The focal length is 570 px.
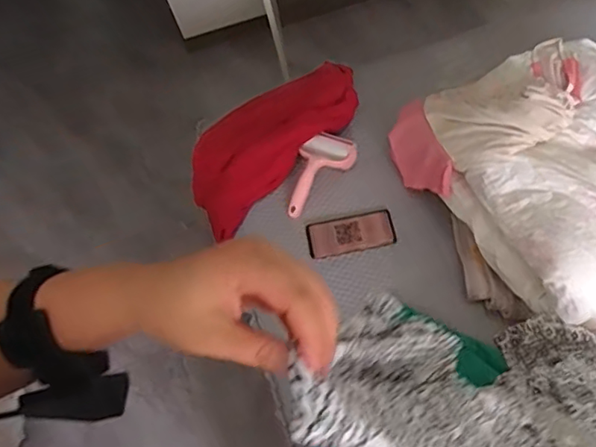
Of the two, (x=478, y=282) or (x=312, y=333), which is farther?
(x=478, y=282)

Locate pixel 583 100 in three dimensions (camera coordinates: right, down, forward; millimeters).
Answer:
(474, -204, 905)

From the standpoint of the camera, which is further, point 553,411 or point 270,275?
point 553,411

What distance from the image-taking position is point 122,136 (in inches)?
72.40

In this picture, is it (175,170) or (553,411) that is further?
(175,170)

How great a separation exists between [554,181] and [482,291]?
0.215 metres

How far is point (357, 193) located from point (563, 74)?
0.412 m

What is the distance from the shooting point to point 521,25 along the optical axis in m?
1.145

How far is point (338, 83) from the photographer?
1.138 meters

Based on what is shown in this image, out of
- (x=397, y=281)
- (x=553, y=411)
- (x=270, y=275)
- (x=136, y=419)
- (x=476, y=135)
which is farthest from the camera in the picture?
(x=136, y=419)

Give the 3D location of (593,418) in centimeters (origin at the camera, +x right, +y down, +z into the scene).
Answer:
(29.7, 19.5, 54.1)

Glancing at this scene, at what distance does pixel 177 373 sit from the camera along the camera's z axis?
4.836 feet

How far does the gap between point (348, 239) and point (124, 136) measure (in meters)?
1.069

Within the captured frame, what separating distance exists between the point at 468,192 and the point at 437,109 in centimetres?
16.4

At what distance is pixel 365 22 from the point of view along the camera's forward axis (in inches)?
72.44

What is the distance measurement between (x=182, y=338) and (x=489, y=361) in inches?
25.98

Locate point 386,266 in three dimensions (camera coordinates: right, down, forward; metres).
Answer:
(0.159, 0.077, 0.992)

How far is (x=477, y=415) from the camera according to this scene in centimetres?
40.5

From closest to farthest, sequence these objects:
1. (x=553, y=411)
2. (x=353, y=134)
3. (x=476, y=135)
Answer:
(x=553, y=411) < (x=476, y=135) < (x=353, y=134)

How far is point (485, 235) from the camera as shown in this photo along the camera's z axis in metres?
0.877

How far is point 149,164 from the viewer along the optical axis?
1.878 meters

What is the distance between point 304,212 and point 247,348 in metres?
0.734

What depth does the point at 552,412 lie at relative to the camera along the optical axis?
1.826ft
